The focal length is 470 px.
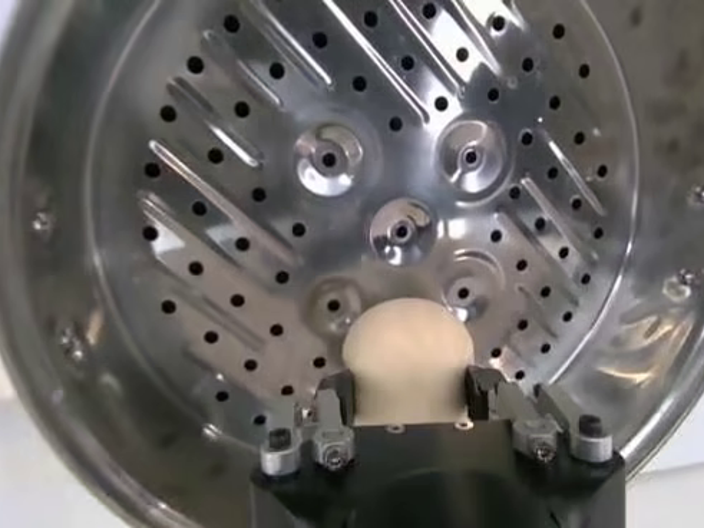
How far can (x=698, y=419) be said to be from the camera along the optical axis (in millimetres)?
522

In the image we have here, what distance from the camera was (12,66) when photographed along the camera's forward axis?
0.465 feet

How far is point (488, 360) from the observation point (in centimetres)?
27.3

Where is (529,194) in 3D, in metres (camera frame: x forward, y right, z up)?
(0.247, 0.096, 0.037)

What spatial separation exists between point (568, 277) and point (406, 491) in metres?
0.186

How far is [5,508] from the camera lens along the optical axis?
412 millimetres

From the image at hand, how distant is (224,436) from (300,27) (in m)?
0.202

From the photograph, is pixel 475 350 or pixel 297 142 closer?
pixel 297 142

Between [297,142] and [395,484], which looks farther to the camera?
[297,142]

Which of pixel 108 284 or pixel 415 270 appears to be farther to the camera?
pixel 415 270

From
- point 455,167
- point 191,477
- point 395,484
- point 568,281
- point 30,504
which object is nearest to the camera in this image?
point 395,484

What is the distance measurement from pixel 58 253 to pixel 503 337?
0.726ft

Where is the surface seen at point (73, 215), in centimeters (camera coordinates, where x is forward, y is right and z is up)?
(18.6, -10.4, 1.8)

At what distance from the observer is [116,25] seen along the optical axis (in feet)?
0.570

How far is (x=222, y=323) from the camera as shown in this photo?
9.31 inches

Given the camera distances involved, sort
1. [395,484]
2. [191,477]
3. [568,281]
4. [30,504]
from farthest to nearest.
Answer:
[30,504] → [568,281] → [191,477] → [395,484]

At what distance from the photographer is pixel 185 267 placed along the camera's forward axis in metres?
0.226

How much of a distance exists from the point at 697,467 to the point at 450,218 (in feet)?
1.787

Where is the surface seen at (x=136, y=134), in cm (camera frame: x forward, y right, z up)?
(20.2, -8.8, 5.3)

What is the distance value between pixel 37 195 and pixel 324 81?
4.71 inches

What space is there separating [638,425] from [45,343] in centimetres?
25.7

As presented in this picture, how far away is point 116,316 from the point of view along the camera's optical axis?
0.215 m

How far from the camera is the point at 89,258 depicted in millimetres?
200
